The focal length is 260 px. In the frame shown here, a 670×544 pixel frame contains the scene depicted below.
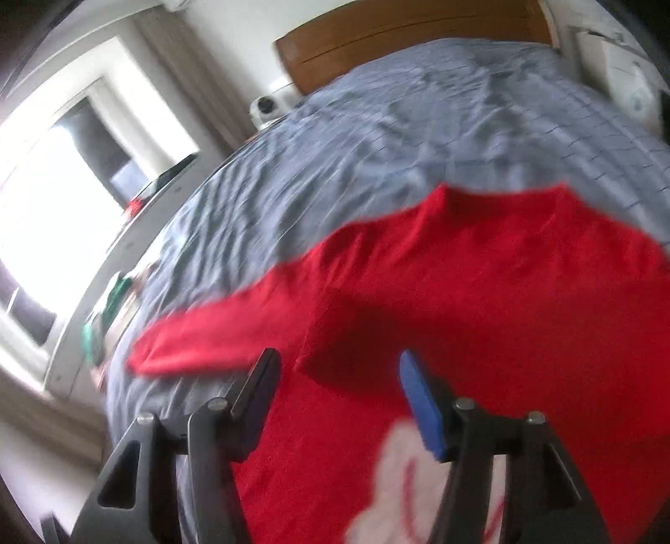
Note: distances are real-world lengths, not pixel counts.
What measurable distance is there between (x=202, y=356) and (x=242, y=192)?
1.329 feet

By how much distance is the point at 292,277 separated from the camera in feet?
0.83

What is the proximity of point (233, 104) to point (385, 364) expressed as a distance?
93.30 inches

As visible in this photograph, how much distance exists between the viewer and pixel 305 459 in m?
0.14

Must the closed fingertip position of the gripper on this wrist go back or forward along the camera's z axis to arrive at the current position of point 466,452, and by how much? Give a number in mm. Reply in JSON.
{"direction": "back", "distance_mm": 77}

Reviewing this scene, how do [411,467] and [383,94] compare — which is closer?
[411,467]

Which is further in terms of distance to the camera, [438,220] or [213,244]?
[213,244]

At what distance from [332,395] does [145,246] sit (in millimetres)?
1988

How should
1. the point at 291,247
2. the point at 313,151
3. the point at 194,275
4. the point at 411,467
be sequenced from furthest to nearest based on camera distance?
the point at 313,151 → the point at 194,275 → the point at 291,247 → the point at 411,467

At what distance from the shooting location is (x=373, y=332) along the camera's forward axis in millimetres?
174

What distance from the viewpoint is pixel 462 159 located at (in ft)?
0.84

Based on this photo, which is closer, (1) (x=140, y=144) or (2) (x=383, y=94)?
(2) (x=383, y=94)

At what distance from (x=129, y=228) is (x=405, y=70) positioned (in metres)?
1.97

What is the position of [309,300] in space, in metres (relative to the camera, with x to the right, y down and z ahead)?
(-0.026, 0.012, 0.222)

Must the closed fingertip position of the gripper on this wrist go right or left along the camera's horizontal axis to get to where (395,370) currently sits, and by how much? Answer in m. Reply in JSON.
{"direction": "right", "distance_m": 0.034}

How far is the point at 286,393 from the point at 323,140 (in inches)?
22.07

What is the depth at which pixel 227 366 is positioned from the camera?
0.709 ft

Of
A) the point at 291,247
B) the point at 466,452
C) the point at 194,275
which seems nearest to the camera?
the point at 466,452

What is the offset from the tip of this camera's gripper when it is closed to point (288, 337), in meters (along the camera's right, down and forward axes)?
(-0.042, 0.004, 0.076)

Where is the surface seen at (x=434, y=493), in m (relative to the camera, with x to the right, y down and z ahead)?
(0.050, 0.108, 0.095)

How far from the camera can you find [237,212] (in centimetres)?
44.7

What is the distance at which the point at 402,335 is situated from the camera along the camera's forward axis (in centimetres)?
16.4

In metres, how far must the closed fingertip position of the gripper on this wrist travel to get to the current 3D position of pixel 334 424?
0.05

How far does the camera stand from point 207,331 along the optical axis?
264 millimetres

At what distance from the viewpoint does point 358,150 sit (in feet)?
1.33

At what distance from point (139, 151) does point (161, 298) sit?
237.0 centimetres

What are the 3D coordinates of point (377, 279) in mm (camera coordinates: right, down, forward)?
(31, -6, 206)
